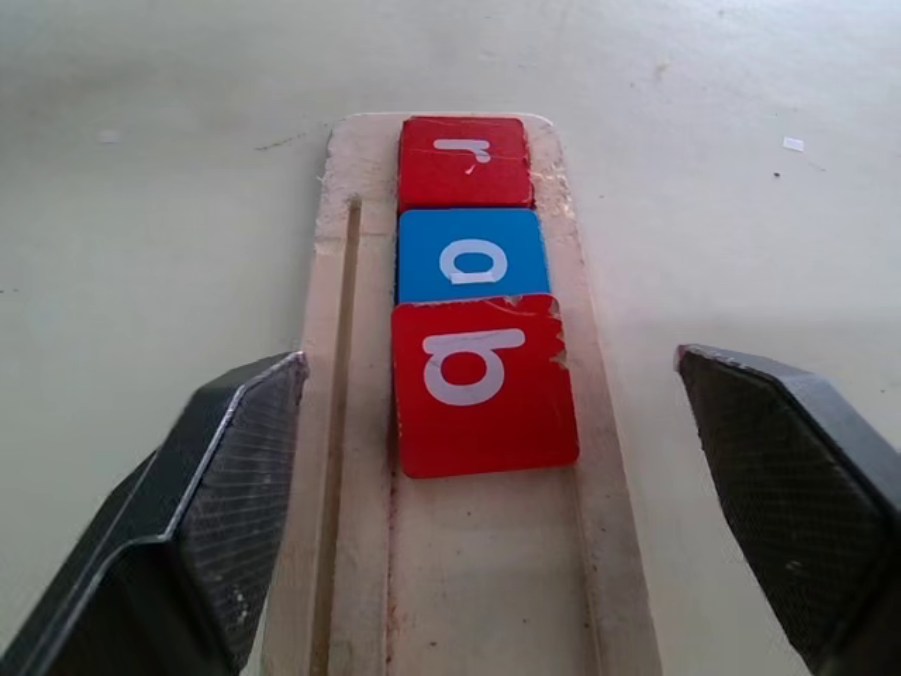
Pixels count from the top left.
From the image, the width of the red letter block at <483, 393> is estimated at 3.1cm.
